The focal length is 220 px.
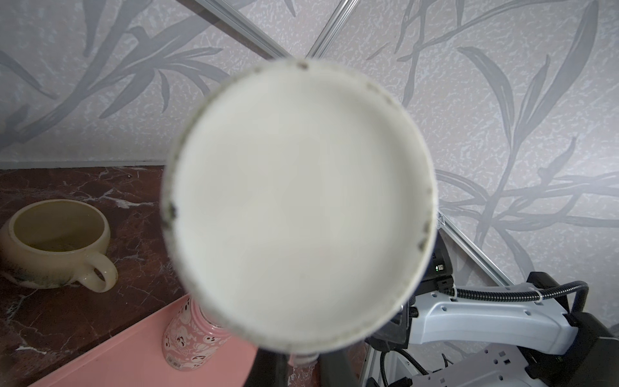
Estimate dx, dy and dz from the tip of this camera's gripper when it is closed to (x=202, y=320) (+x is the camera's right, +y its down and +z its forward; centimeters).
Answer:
(-13.9, 10.7, 18.9)

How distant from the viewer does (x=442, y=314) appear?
0.894ft

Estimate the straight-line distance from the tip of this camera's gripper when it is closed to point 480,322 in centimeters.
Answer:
29.7

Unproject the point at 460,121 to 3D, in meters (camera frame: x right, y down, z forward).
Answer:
(0.412, -0.181, 0.587)

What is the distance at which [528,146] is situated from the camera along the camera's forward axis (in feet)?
1.744

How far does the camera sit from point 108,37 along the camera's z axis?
0.364 metres

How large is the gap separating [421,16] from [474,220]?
54.5cm

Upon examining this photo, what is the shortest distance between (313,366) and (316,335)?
0.518 metres

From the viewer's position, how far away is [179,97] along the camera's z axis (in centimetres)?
52.5

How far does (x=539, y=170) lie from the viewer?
20.77 inches

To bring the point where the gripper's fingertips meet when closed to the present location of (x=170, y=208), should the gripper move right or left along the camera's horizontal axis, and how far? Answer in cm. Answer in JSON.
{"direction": "left", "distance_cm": 3.3}

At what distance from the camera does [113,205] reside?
0.431 meters

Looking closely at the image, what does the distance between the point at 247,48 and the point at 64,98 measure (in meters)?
0.377

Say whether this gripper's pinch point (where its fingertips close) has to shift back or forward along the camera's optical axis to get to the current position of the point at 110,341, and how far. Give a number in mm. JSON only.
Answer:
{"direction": "forward", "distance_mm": 201}

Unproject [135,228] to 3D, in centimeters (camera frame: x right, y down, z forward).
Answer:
(-34.2, 6.6, 42.9)

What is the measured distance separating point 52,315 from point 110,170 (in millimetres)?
289

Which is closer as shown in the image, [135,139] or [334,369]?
[334,369]

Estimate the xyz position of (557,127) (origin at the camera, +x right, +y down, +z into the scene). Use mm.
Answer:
(583, -142, 505)

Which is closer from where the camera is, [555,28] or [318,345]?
[318,345]

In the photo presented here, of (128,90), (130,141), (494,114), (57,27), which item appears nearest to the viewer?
(57,27)

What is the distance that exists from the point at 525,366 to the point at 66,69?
815 millimetres

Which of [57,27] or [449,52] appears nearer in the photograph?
[57,27]

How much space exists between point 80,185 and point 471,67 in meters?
0.923

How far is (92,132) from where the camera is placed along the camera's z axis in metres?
0.444

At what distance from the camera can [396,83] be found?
0.644 m

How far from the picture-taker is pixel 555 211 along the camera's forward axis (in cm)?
52.4

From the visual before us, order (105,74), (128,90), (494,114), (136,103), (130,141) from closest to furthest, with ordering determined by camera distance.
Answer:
(105,74)
(128,90)
(136,103)
(130,141)
(494,114)
